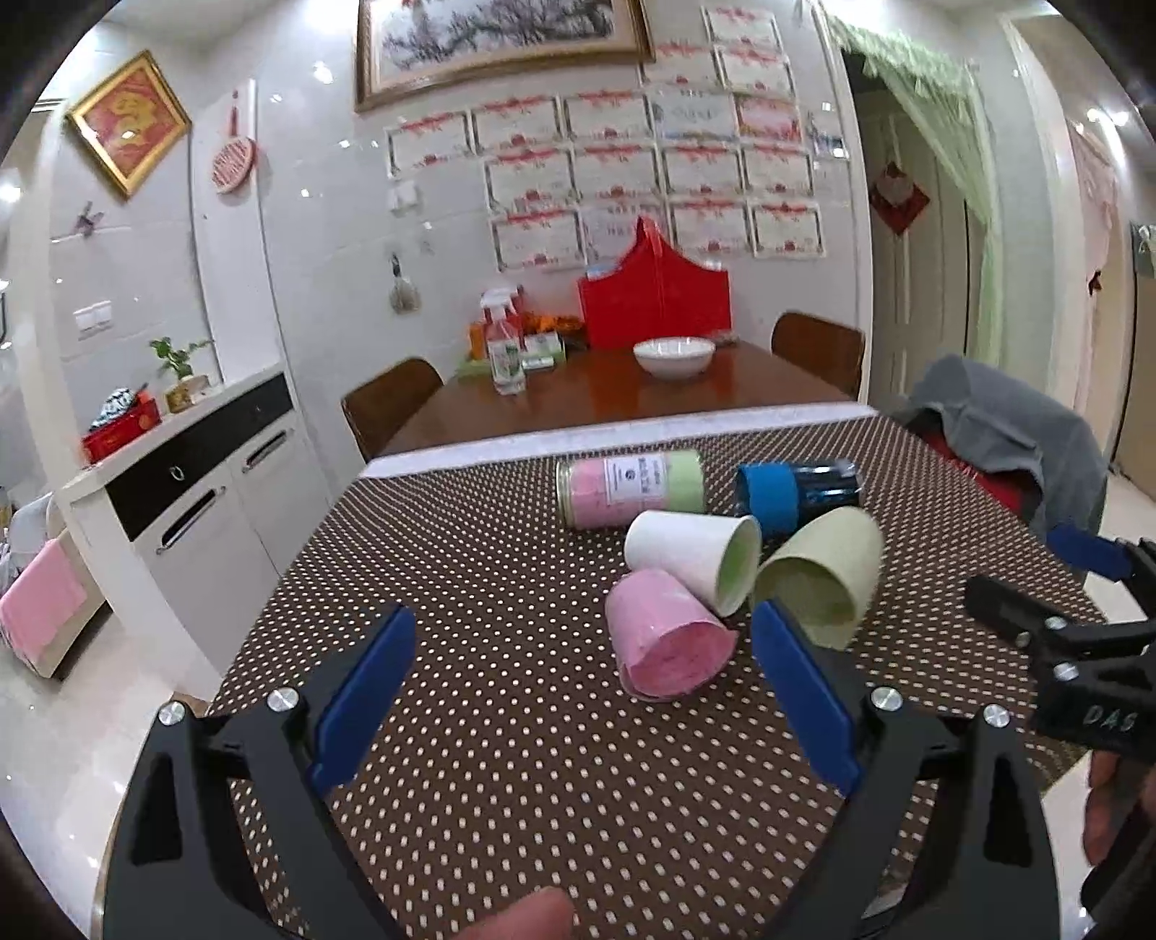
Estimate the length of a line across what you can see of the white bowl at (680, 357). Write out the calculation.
True span ~ 14.8 cm
Edge pixels: (637, 360), (712, 356)
Span in pixels = sqrt((712 - 637)**2 + (360 - 356)**2) = 75 px
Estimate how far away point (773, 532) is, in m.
0.355
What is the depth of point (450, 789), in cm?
20.6
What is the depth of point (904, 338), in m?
1.852
